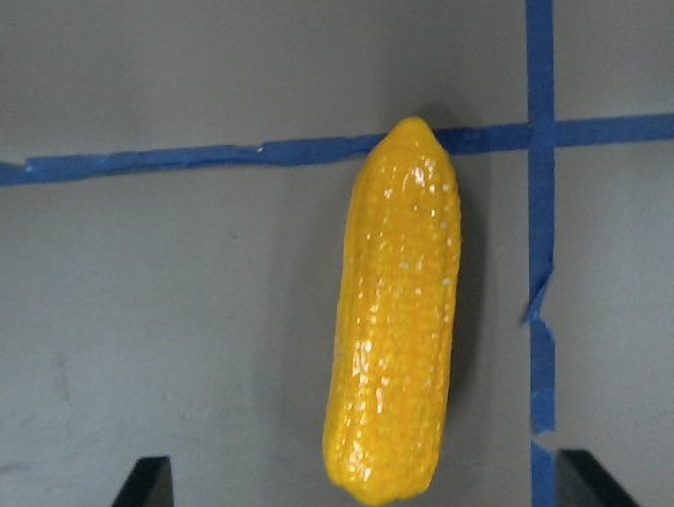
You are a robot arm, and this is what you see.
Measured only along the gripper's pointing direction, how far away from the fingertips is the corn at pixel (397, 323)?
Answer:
4.7 cm
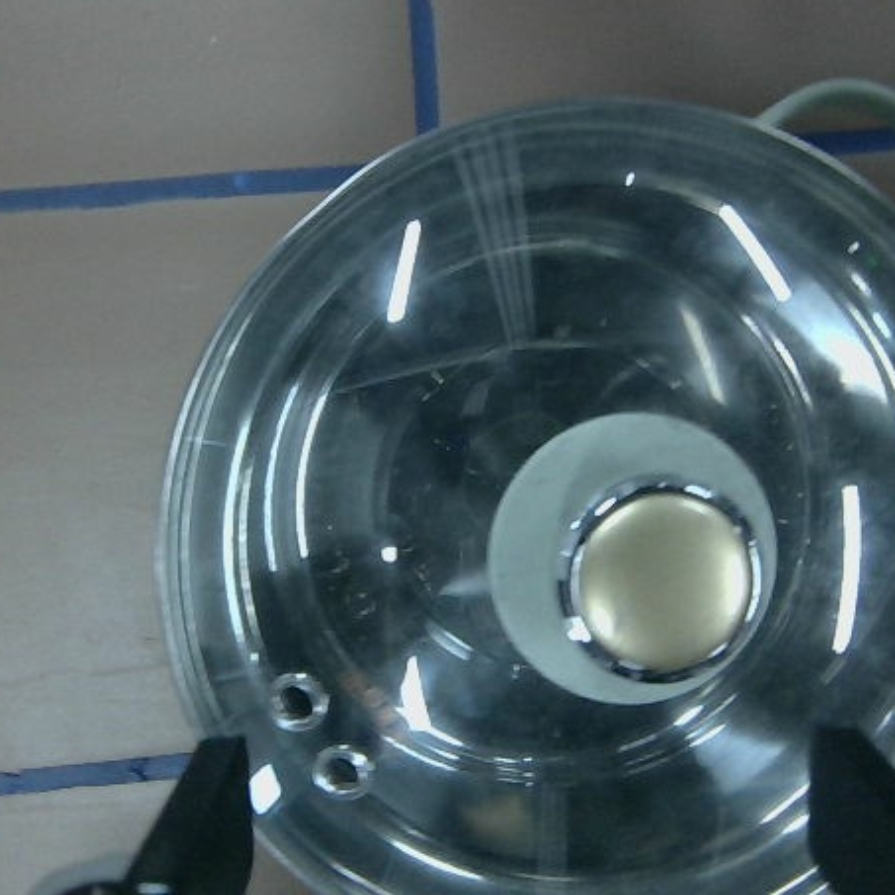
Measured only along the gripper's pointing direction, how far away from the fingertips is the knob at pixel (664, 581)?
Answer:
3.4 cm
